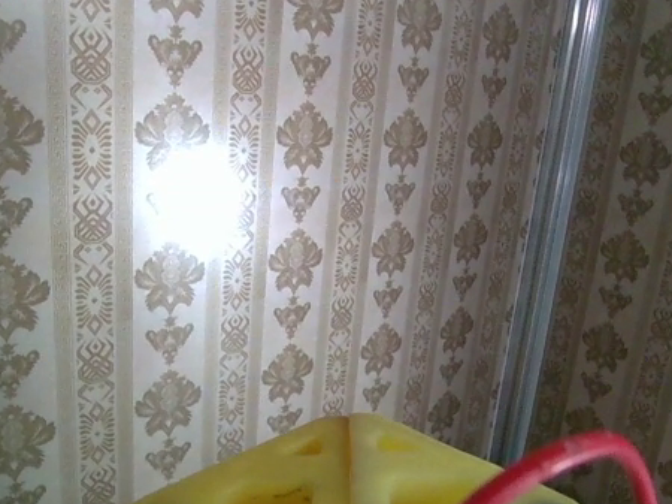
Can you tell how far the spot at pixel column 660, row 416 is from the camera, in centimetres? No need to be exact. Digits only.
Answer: 78
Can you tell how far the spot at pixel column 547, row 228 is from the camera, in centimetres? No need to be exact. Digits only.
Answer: 85
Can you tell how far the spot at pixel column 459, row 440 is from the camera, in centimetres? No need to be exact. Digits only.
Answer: 92
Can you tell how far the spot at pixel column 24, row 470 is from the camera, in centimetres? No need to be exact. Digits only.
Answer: 53
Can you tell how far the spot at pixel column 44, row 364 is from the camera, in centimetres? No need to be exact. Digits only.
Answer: 51
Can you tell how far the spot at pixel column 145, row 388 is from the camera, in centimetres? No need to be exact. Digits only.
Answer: 58
